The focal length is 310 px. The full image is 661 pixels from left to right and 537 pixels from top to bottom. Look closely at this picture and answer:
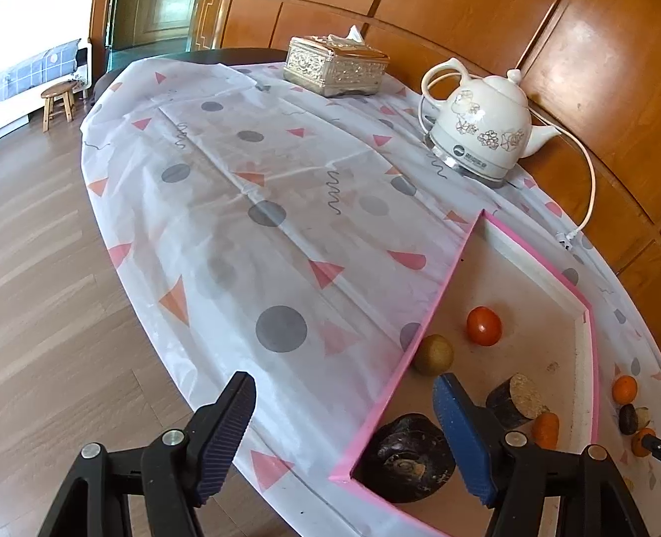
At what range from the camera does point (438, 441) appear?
0.120m

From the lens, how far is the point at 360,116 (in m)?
0.436

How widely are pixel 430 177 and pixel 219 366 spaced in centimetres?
33.2

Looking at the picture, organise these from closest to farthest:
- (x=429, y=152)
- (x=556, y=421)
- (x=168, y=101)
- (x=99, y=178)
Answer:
(x=556, y=421) < (x=99, y=178) < (x=168, y=101) < (x=429, y=152)

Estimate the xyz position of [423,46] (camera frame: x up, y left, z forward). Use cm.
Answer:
(49.5, -19.4, 52.0)

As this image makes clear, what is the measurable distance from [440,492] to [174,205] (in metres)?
0.280

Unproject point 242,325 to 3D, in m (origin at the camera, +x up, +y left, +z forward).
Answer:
(-0.034, 0.053, 0.179)

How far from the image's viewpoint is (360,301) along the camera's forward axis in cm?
21.1

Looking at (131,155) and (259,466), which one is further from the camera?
(131,155)

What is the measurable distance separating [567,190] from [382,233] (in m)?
0.441

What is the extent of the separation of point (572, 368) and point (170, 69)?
2.327 ft

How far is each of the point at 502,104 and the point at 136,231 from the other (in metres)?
0.476

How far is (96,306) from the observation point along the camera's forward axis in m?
0.657

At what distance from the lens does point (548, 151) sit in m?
0.431

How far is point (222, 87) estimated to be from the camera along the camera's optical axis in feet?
1.346

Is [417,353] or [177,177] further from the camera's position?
[177,177]

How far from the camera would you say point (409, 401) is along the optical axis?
0.169m

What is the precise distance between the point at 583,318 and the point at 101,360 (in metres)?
0.945

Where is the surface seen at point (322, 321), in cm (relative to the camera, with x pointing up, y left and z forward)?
(-3.3, 0.5, 19.2)

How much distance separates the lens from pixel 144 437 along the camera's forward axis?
51.3cm

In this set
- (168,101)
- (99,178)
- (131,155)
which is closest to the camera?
(99,178)

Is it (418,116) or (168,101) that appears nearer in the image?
(168,101)

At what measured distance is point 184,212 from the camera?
0.221 meters
